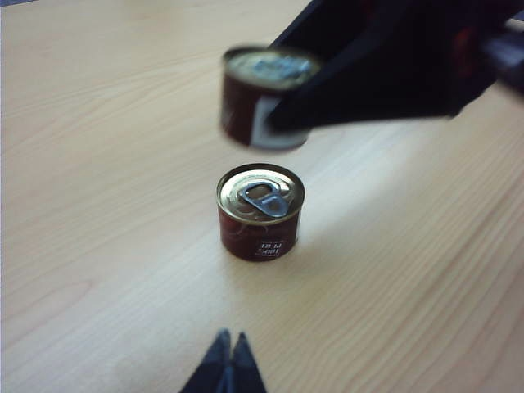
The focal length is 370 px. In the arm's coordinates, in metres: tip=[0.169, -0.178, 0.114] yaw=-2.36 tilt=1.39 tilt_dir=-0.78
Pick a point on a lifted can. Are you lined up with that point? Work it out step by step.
Lifted can: pixel (265, 97)
Spot straight below the gripper: below the picture
Error right in the picture ≈ 0.007 m
Error up in the picture ≈ 0.119 m
Picture right, in the arm's axes = (cos(yaw), sin(yaw)) = (cos(-2.36), sin(-2.36)) = (-0.710, -0.704)
Picture up, in the arm's axes = (-sin(yaw), cos(yaw)) = (0.704, -0.710)
Move = error right × picture right + error up × picture up = 0.007 × (-0.710, -0.704) + 0.119 × (0.704, -0.710) = (0.079, -0.089) m
Goal = tip + move = (0.169, -0.178) + (0.079, -0.089) = (0.248, -0.267) m
Length of the move = √(0.079² + (-0.089)²) = 0.119 m
Lined up (within 0.02 m)? 0.119 ≥ 0.02, so no
